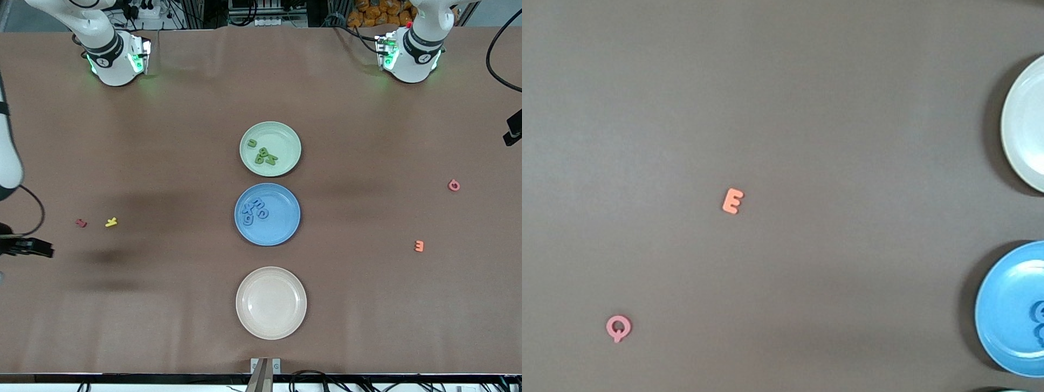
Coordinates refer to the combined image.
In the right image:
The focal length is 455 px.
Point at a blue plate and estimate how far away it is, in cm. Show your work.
Pixel: (1010, 299)
Endpoints: (1041, 241), (1041, 377)
Span in the image = 377 - 241 = 136 px
True span ≈ 19.6 cm
Depth = focal length × true span / span in the image = 455 × 19.6 / 136 = 65.6 cm
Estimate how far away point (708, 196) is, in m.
0.63
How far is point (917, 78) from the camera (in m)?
0.62
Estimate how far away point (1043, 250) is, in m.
0.64
